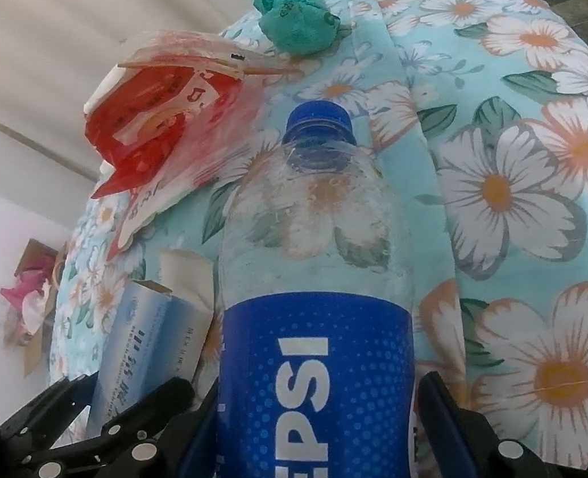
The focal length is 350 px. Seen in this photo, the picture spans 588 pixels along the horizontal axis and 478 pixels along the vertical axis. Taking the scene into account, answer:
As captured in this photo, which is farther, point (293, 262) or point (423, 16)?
point (423, 16)

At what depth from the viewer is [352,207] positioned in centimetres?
10.8

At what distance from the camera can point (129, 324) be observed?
0.182 m

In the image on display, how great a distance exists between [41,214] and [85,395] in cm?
123.6

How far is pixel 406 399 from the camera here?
0.085 metres

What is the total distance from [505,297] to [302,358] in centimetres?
7.9

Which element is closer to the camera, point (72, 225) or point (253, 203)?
point (253, 203)

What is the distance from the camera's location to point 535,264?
0.350ft

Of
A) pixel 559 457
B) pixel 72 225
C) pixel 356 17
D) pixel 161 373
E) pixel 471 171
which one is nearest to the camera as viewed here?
pixel 559 457

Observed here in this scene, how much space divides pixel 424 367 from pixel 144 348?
13.9 centimetres

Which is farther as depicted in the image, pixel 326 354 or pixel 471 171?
pixel 471 171

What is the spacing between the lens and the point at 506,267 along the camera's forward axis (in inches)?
4.46

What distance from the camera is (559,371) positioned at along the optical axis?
87 millimetres

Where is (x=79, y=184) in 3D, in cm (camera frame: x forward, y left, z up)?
(130.9, 92.5, 26.9)

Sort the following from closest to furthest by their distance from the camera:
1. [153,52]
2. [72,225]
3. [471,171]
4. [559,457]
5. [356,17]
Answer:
[559,457]
[471,171]
[153,52]
[356,17]
[72,225]

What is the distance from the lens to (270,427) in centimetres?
7.7

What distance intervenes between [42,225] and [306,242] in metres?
1.418

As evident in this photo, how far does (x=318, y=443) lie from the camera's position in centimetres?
7.3

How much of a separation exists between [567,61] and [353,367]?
0.195m

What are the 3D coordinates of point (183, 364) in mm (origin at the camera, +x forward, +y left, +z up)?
(173, 60, -65)

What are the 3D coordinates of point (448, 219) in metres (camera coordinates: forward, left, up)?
(0.135, -0.063, 0.009)

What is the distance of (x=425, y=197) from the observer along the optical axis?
0.468ft

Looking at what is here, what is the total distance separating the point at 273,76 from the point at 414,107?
0.457 ft
